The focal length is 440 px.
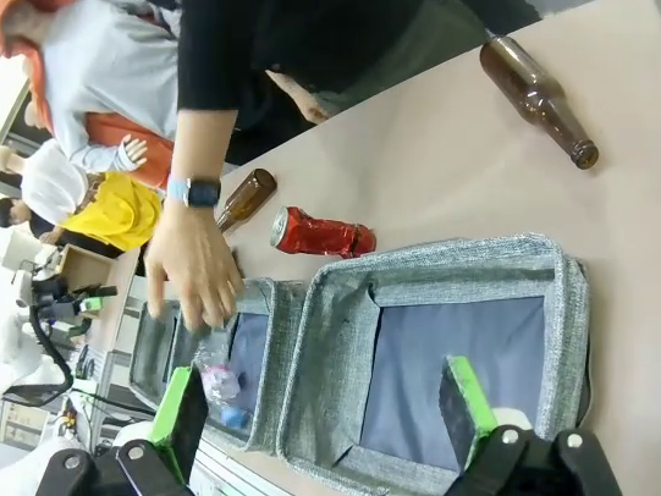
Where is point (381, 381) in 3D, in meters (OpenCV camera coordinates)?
(0.057, 0.145, 0.465)

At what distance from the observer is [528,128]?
429 mm

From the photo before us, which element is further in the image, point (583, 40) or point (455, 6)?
point (455, 6)

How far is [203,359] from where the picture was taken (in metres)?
0.765

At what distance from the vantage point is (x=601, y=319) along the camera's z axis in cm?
31.1

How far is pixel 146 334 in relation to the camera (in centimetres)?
99.2

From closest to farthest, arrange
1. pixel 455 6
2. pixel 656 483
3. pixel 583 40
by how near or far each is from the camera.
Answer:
1. pixel 656 483
2. pixel 583 40
3. pixel 455 6

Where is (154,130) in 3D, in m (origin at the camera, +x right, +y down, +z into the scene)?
(-0.525, -0.356, 1.224)

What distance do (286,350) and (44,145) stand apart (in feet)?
7.751

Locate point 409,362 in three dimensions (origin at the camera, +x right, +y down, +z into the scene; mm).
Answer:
(83, 118, 444)

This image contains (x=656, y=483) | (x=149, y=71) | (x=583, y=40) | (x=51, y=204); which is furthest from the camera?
(x=51, y=204)

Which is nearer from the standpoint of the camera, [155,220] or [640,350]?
[640,350]

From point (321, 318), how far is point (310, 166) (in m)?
0.349

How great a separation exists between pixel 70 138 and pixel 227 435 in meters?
1.066

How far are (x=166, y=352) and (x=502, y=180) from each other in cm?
85.8

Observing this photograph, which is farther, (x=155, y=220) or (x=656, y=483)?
(x=155, y=220)

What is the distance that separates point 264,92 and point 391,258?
3.381 feet

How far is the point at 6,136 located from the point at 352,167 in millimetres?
5310

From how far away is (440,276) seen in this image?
423 mm

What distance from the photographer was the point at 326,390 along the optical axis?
490 mm

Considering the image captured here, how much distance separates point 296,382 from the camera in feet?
1.509

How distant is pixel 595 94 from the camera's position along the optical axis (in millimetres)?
371

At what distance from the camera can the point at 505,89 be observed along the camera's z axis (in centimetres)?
42.0
